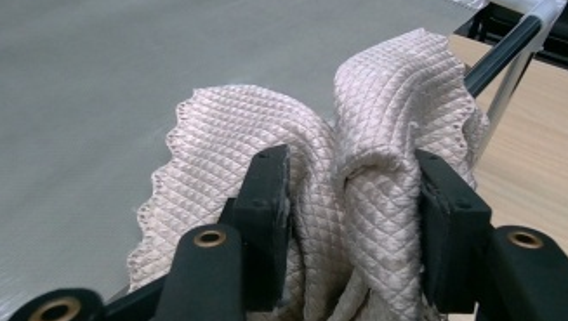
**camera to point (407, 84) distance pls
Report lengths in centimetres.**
9.9cm

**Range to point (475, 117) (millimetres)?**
117mm

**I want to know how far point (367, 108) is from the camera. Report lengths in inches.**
3.6in

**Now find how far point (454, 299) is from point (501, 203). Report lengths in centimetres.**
29.9cm

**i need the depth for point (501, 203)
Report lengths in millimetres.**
325mm

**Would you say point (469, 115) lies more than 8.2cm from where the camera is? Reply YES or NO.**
YES

